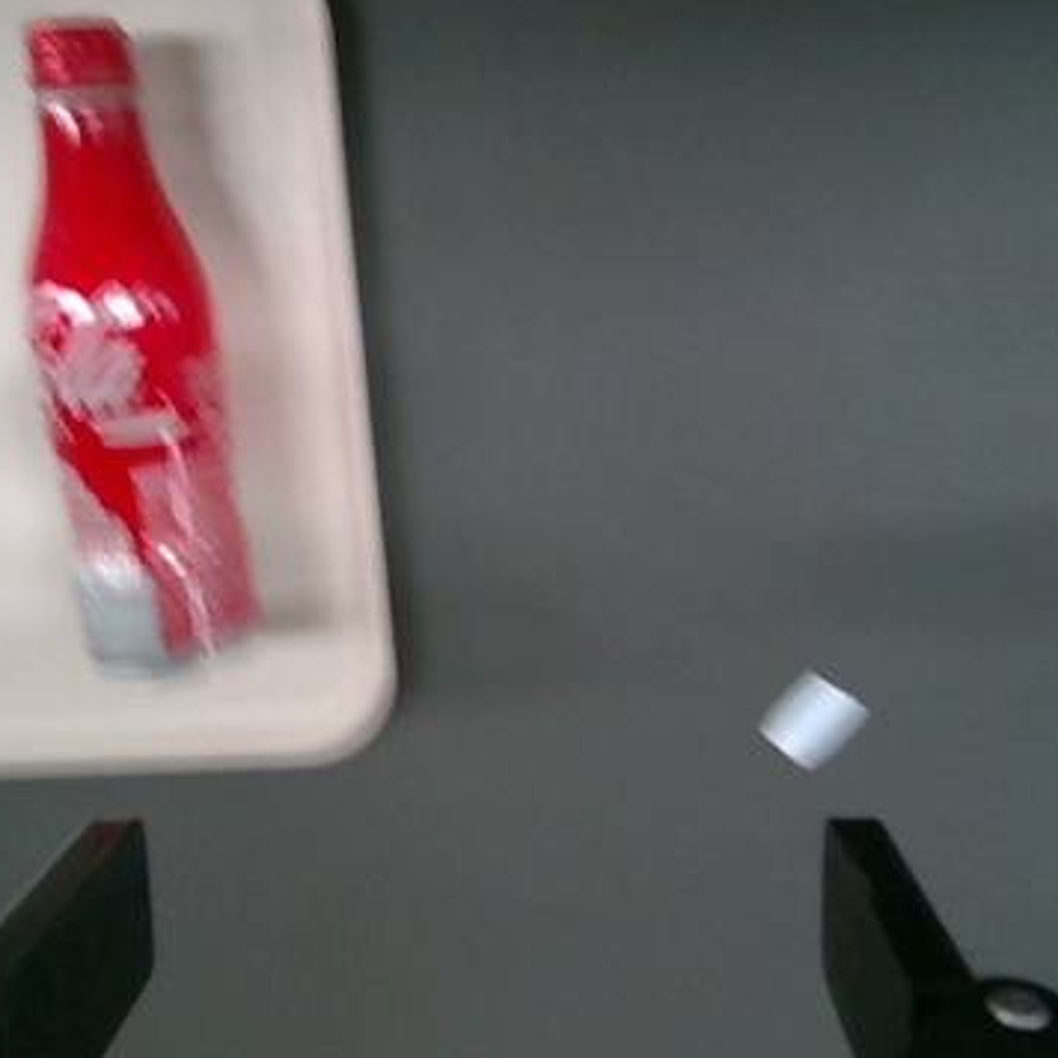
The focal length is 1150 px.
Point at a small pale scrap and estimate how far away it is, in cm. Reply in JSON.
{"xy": [812, 717], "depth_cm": 39.3}
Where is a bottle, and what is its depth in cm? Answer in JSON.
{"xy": [135, 429], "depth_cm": 32.0}
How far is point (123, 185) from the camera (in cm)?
31.4
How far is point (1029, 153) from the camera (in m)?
0.353
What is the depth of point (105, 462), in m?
0.321
